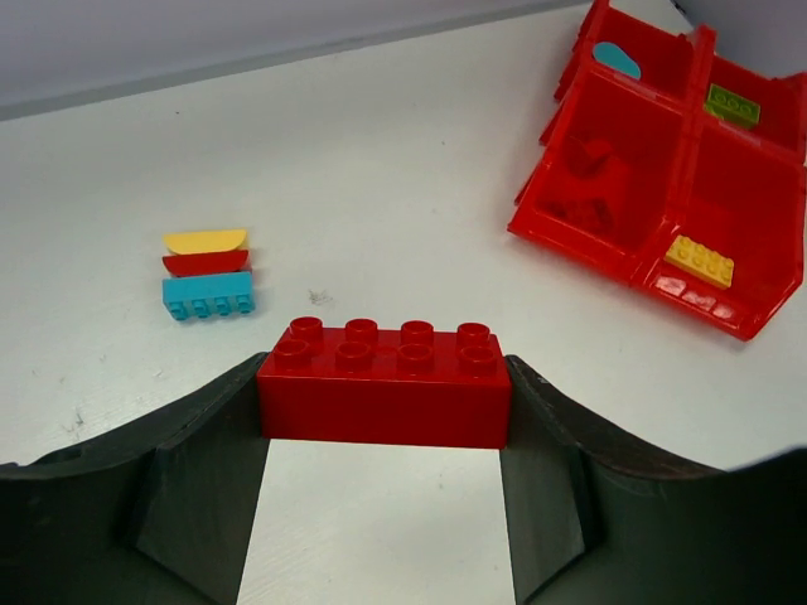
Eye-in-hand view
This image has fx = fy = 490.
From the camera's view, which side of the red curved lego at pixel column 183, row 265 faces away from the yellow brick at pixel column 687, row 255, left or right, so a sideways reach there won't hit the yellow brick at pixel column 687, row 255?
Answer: Left.
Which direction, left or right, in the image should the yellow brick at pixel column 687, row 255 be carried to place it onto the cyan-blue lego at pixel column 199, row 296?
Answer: Left.
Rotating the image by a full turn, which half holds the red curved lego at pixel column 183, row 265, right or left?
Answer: Left.
